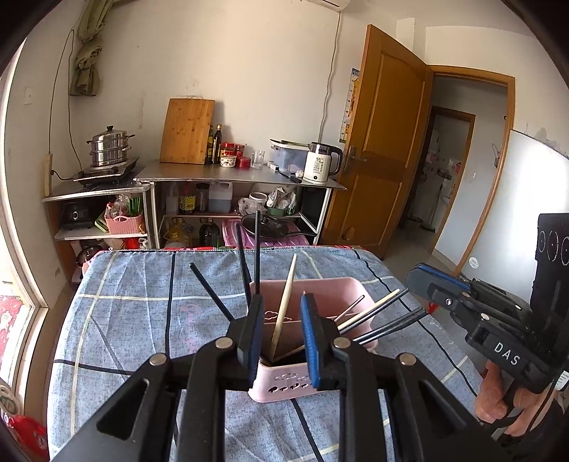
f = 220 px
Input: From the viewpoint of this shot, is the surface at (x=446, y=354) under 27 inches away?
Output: Yep.
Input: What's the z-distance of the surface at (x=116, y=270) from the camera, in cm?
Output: Roughly 37.2 centimetres.
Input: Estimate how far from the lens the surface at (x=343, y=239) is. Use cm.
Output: Depth: 167.1 centimetres.
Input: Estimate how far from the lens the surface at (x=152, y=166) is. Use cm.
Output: That's 107.9 centimetres.
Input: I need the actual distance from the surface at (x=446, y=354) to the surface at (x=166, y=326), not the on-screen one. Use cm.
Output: Looks like 53.6 centimetres.
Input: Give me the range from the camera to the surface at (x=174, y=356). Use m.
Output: Looks like 0.259 metres.
